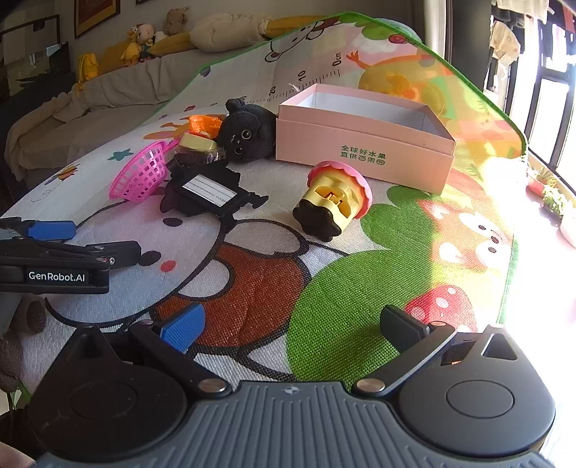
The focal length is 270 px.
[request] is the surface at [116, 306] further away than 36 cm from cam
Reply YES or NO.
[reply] NO
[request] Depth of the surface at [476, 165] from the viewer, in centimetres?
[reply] Roughly 32.6 cm from the viewpoint.
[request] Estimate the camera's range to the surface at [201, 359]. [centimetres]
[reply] That's 13.1 cm.
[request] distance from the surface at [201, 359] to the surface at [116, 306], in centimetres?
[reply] approx 7.7 cm
